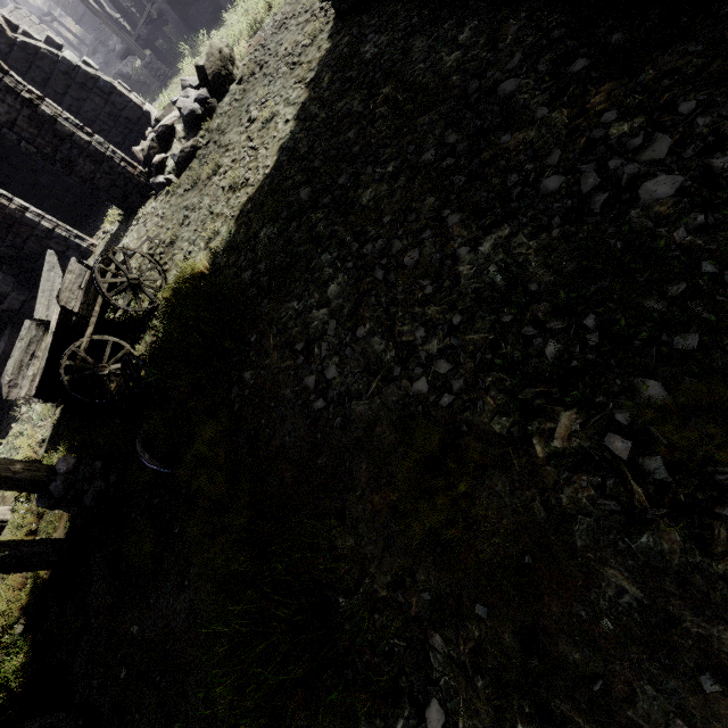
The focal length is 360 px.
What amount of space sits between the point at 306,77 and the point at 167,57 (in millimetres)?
19018

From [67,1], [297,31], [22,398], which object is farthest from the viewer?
[67,1]

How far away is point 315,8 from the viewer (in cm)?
894

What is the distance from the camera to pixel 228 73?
32.0 feet

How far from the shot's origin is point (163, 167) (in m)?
9.70

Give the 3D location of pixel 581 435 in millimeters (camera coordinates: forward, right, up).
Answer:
(2395, 1433, -468)

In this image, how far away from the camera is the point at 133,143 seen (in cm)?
1190

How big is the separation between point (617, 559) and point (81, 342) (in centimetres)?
758

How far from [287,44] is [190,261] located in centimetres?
628

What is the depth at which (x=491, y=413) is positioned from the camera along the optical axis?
2791 mm

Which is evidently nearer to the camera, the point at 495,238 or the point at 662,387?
the point at 662,387

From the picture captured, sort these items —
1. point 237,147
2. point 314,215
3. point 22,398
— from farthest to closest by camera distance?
point 237,147
point 22,398
point 314,215

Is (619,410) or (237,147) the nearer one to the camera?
(619,410)

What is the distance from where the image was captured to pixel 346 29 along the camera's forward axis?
731cm

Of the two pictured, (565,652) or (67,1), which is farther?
(67,1)

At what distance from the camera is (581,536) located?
2195 millimetres

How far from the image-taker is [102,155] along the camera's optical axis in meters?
9.26

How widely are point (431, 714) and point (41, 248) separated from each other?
554 inches

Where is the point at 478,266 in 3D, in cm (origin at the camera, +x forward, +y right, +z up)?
(336, 106, 90)

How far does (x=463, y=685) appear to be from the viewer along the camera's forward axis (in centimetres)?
227

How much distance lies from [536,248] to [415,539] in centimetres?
258

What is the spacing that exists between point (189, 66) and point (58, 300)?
41.1 ft

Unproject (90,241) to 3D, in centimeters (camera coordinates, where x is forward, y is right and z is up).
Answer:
(1095, -823, 368)
